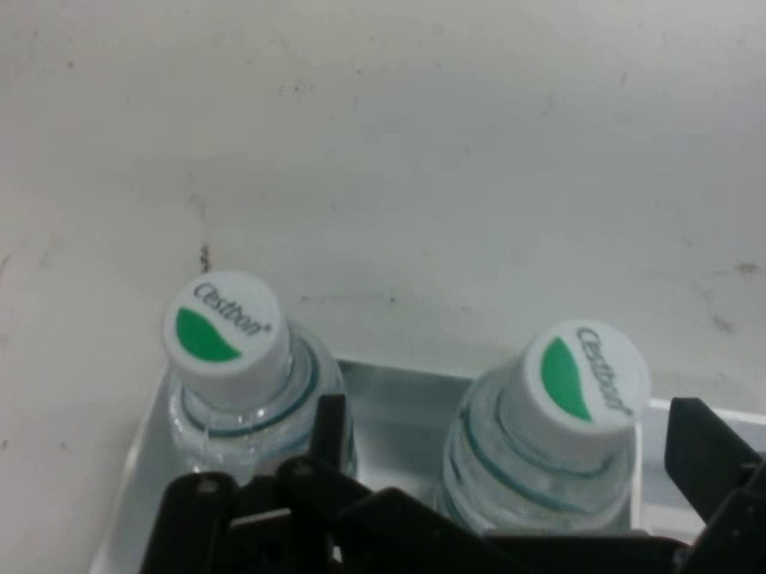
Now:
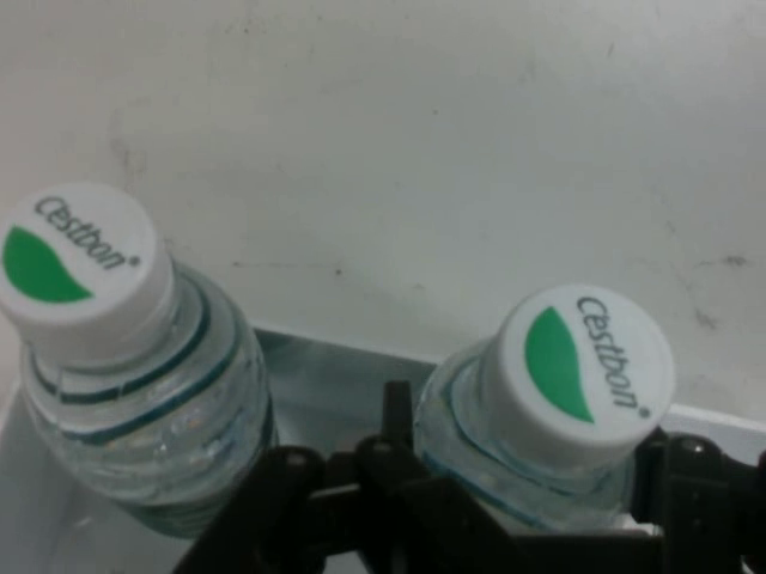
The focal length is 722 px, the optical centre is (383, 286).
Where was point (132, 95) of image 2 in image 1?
[201, 153]
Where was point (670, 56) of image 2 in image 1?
[679, 83]
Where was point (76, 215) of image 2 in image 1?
[223, 297]
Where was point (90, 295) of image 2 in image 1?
[240, 355]
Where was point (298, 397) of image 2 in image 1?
[365, 412]
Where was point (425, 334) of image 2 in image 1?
[471, 350]
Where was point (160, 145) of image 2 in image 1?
[229, 197]
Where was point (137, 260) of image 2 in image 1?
[269, 327]
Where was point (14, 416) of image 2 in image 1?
[145, 441]
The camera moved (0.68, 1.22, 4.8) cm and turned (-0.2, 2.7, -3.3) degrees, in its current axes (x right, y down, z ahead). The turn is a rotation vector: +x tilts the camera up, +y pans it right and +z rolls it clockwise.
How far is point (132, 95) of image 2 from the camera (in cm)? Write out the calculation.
In image 1: (201, 153)
Lens distortion: small
Corrected for the turn = (201, 153) rotated by (0.2, -2.7, 3.3) degrees = (172, 137)
Parallax in y = 137 - 95 = 42 px
Pixels from centre = 137 - 286 = -149 px
Depth = (focal length × move down - pixels from centre × move ahead) / parallax = (722 × 1.22 - (-149) × 4.8) / 42 = (880.84 - (-715.2)) / 42 = 1596.04 / 42 = 38.0 cm
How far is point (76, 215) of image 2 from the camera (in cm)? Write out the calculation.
In image 1: (223, 297)
Lens distortion: small
Corrected for the turn = (223, 297) rotated by (0.2, -2.7, 3.3) degrees = (187, 284)
Parallax in x = 187 - 76 = 111 px
Pixels from centre = 187 - 383 = -196 px
Depth = (focal length × move right - pixels from centre × move ahead) / parallax = (722 × 0.68 - (-196) × 4.8) / 111 = (490.96 - (-940.8)) / 111 = 1431.76 / 111 = 12.9 cm
